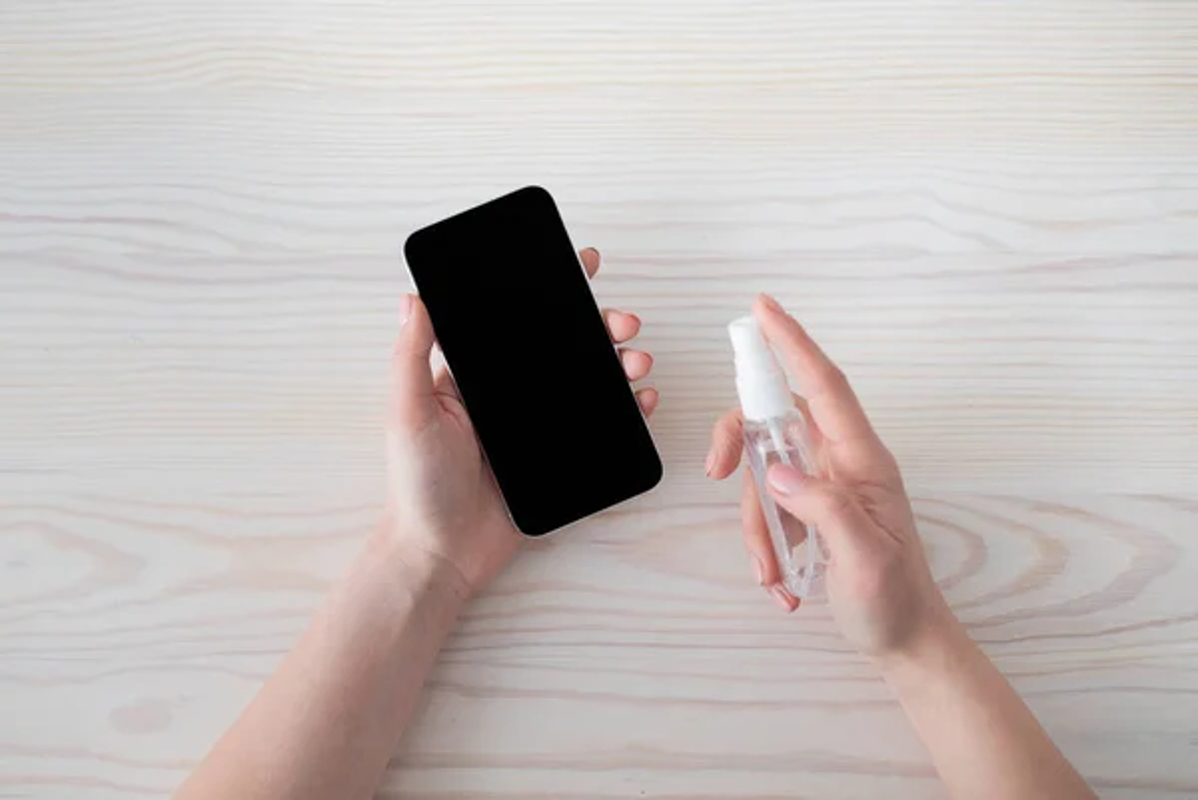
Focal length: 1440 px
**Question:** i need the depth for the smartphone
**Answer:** ~0.666 m.

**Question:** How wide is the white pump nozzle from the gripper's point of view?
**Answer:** ~0.019 m.

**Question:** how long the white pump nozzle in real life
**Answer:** ~0.042 m.

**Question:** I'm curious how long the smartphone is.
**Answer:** ~0.150 m.

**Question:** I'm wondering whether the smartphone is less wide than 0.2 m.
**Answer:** Yep.

